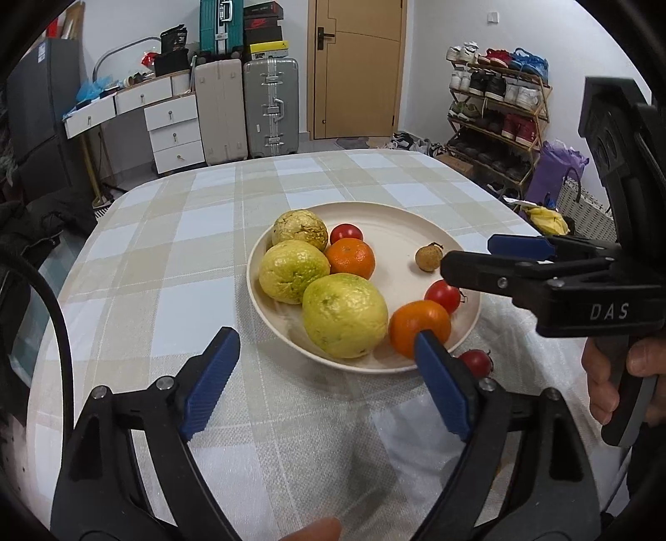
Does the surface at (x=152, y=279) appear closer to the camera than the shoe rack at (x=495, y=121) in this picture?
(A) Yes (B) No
A
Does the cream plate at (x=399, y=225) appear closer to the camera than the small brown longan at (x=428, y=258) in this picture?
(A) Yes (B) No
B
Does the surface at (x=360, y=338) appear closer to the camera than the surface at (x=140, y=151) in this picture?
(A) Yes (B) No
A
